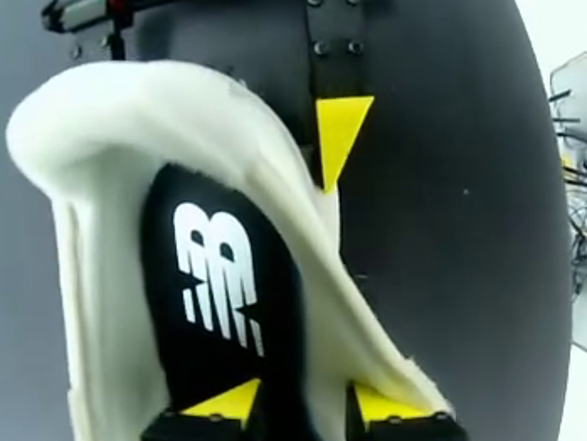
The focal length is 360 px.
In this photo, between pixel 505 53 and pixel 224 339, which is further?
pixel 505 53

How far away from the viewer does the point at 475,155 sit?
0.513 ft

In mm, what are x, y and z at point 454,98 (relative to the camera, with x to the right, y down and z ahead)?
(80, -63, 157)

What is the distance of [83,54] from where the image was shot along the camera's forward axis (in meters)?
0.118

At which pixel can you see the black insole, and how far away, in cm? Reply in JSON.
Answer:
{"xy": [217, 265], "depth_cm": 12.7}

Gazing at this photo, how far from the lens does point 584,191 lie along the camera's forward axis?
699mm

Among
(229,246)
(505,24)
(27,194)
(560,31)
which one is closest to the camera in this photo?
(229,246)

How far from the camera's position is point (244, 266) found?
0.127 m

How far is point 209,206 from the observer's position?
0.416 ft

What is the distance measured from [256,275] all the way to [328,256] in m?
0.043

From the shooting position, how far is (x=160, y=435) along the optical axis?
0.070m

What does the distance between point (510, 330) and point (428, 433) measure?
0.119m

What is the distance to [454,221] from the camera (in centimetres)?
15.7

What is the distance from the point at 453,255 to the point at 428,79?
0.087 metres

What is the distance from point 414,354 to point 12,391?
28.5cm

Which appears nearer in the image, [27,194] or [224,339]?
[224,339]

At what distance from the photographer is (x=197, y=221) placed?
5.01 inches

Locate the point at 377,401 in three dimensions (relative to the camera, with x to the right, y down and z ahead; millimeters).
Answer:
(24, 51, 90)
